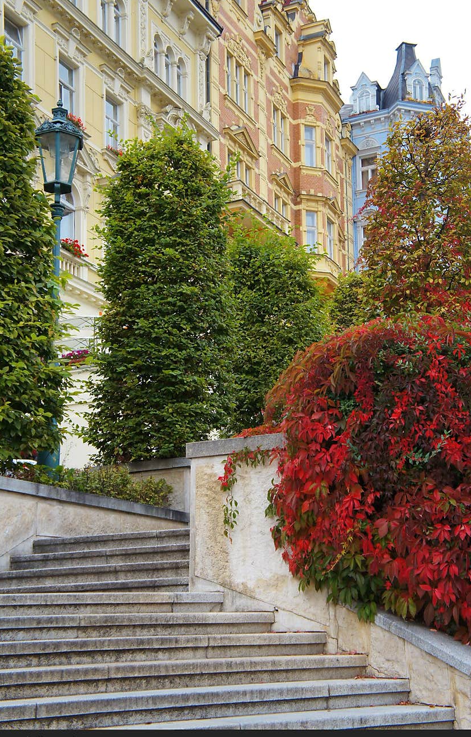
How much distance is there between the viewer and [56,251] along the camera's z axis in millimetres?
11315

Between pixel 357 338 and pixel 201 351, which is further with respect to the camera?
pixel 201 351

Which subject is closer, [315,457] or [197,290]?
[315,457]

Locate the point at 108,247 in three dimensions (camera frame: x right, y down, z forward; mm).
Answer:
(-2102, -1989, 14475)

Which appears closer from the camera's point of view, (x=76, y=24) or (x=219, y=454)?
(x=219, y=454)

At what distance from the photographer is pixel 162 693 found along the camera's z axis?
210 inches

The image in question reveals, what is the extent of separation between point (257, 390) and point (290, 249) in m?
3.63

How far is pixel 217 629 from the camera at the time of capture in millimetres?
6907

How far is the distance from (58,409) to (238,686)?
231 inches

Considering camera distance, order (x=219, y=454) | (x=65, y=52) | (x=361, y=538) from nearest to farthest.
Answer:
(x=361, y=538) → (x=219, y=454) → (x=65, y=52)

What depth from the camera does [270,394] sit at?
776cm

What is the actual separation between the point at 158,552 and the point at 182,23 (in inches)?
1025

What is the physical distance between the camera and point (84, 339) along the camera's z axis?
1826 cm

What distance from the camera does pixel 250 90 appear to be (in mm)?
37484

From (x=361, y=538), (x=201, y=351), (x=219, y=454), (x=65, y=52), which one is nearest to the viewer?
(x=361, y=538)

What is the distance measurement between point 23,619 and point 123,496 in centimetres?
549

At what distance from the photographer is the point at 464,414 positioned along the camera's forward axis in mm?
6420

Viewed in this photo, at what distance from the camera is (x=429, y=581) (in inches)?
242

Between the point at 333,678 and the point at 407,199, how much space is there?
8.67 m

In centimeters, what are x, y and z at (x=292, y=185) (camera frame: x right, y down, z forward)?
(270, -874, 4195)

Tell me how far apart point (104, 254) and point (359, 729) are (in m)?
10.5

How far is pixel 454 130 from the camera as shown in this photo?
13.6 metres

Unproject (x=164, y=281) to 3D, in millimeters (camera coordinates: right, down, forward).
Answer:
(-1132, -1387, 14007)
